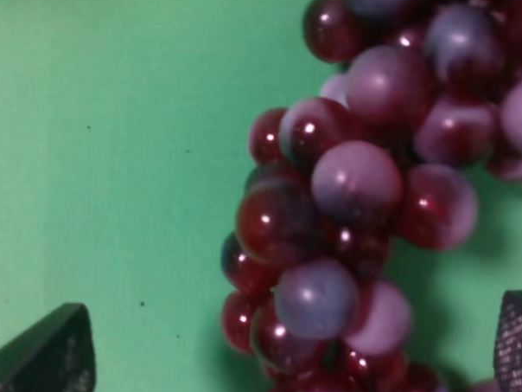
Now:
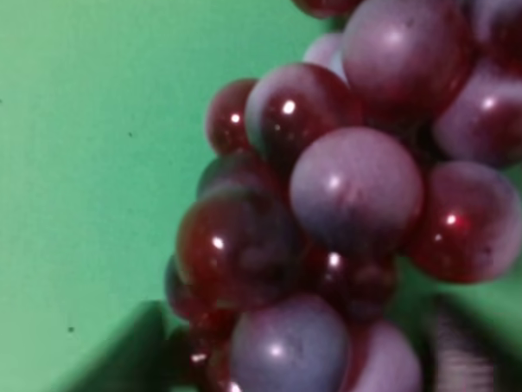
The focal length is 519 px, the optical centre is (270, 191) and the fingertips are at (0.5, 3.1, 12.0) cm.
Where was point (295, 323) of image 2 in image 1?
[319, 274]
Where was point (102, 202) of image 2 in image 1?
[165, 203]
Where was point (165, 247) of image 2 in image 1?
[215, 238]
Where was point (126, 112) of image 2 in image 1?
[184, 135]
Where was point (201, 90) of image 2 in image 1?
[243, 118]
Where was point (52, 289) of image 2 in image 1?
[127, 271]
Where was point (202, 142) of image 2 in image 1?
[245, 156]
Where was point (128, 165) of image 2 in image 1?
[185, 175]
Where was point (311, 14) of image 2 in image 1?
[324, 60]
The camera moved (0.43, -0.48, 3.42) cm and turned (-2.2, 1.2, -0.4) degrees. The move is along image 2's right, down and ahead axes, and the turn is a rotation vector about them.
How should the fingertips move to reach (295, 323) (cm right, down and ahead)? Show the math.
In image 1: (319, 274)
Lens distortion: small
With the camera's turn undone = (319, 274) rotated by (2.2, -1.2, 0.4) degrees = (307, 254)
Shift in y = 254 - 323 = -69 px
Pixels from centre = 254 - 191 = 63 px
Depth = (focal length · move down - pixels from centre · move ahead) / shift = (519 · (-0.48) - 63 · 3.42) / (-69) = (-249.12 - 215.46) / (-69) = -464.58 / (-69) = 6.7 cm
Right of the camera = (x - centre x) · depth / focal length = (295 - 270) · 6.7 / 519 = 0.3 cm
Down from the camera = (y - centre y) · depth / focal length = (323 - 191) · 6.7 / 519 = 1.7 cm
From the fingertips = (right, down, depth) - fingertips = (0.3, 1.7, 6.7) - (0.5, 3.1, 12.0) = (-0.2, -1.4, -5.3) cm
Would closing now pinch that exact spot? no
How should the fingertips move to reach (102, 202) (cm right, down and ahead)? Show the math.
In image 1: (165, 203)
Lens distortion: small
With the camera's turn undone = (165, 203) rotated by (2.2, -1.2, 0.4) degrees = (154, 182)
Shift in x = 154 - 102 = 52 px
Pixels from centre = 154 - 270 = -116 px
Depth = (focal length · move right - pixels from centre · move ahead) / shift = (519 · 0.43 - (-116) · 3.42) / 52 = (223.17 - (-396.72)) / 52 = 619.89 / 52 = 11.9 cm
Right of the camera = (x - centre x) · depth / focal length = (102 - 270) · 11.9 / 519 = -3.9 cm
Down from the camera = (y - centre y) · depth / focal length = (202 - 191) · 11.9 / 519 = 0.3 cm
From the fingertips = (right, down, depth) - fingertips = (-3.9, 0.3, 11.9) - (0.5, 3.1, 12.0) = (-4.4, -2.8, -0.1) cm
Would closing now pinch that exact spot? no
